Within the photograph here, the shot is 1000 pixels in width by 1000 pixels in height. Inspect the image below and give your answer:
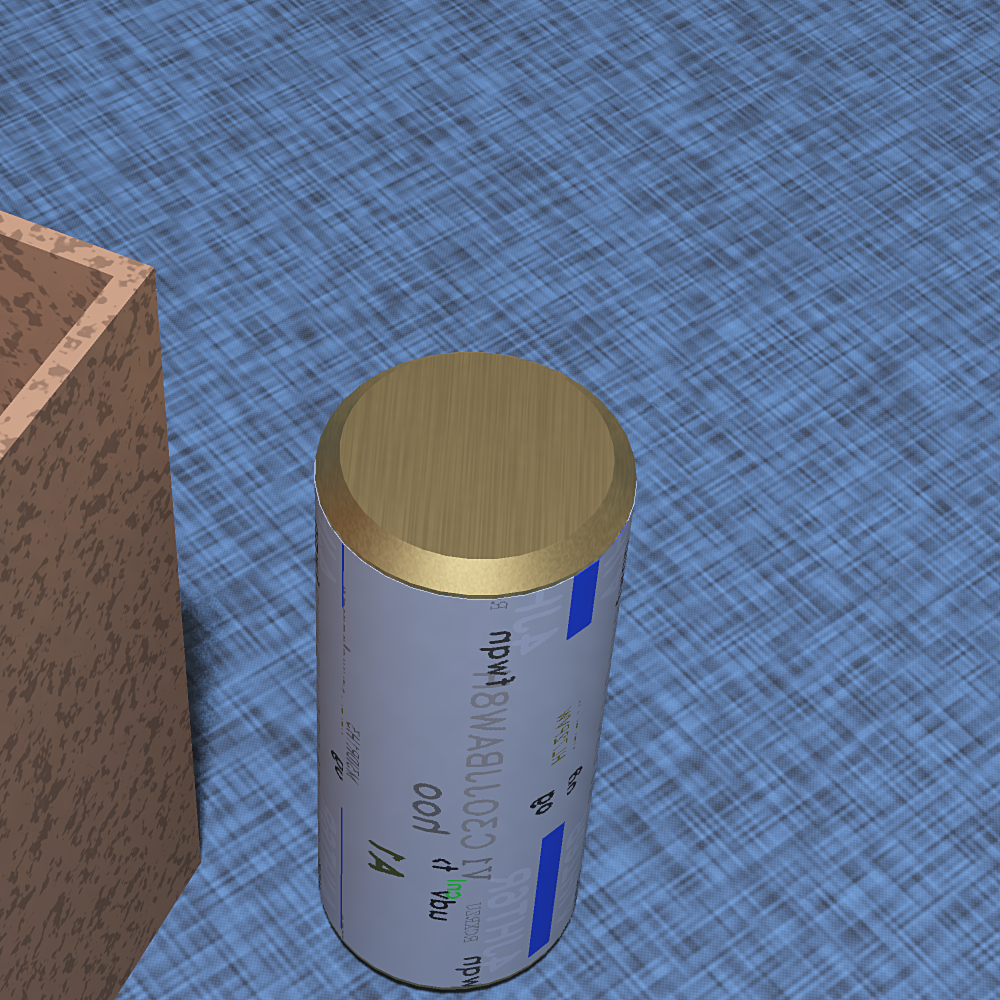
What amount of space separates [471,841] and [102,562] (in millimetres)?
90

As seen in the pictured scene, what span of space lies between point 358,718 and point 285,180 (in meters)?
0.246

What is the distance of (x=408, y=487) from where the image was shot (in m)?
0.392

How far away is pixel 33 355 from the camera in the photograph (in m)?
0.392

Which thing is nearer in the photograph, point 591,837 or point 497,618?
point 497,618

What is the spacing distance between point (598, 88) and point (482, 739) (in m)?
0.295

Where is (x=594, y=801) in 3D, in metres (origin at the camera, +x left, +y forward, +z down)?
(-0.020, 0.515, 0.064)

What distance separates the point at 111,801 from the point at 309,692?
97 mm

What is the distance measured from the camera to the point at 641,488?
1.876 ft

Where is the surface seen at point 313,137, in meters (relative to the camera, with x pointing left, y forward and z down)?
(0.049, 0.645, -0.096)

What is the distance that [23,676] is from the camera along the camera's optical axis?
0.379m

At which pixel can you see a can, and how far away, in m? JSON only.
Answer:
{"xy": [463, 658], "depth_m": 0.396}

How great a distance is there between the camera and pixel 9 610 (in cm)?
36.5

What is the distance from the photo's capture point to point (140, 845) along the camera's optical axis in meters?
0.460

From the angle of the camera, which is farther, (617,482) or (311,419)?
(311,419)

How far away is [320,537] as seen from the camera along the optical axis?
0.401 m

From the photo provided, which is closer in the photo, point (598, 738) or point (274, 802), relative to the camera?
point (598, 738)

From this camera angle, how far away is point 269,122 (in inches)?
25.52
